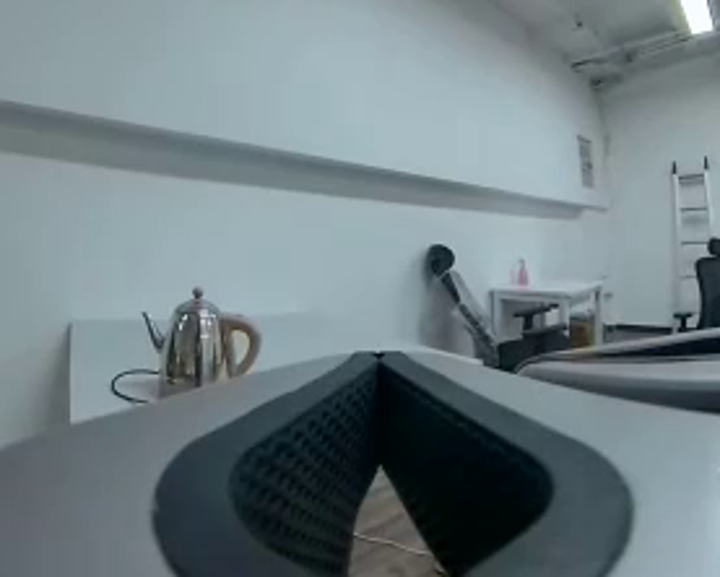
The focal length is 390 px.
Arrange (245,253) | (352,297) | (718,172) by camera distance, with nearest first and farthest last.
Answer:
(245,253), (352,297), (718,172)

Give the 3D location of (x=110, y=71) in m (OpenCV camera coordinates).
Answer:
(-0.914, -0.713, 1.120)

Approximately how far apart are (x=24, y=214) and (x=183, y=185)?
61.4cm

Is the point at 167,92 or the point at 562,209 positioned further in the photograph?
the point at 562,209

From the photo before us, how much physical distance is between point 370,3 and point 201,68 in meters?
1.09

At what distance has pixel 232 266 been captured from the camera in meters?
1.69

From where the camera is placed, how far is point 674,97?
3282mm

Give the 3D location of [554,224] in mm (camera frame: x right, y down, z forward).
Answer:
(1853, -531, 3475)

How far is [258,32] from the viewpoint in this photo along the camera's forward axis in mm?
1425

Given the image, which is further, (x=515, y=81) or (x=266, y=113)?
(x=515, y=81)

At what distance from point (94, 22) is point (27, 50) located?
0.26 meters

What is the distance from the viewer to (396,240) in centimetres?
225.2

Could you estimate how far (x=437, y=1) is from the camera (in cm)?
209.4

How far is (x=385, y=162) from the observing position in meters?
1.95

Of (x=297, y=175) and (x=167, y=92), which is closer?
(x=167, y=92)

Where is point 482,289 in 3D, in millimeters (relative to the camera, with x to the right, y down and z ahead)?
(873, 32, 2804)

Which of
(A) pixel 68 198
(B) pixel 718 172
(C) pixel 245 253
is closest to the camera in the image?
(A) pixel 68 198

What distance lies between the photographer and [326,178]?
6.291 feet

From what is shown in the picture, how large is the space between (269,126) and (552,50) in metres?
3.28

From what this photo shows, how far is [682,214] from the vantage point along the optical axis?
345.0cm

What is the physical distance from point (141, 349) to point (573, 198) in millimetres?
3688

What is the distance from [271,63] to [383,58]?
0.70 meters

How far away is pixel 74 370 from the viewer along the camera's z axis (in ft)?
2.89
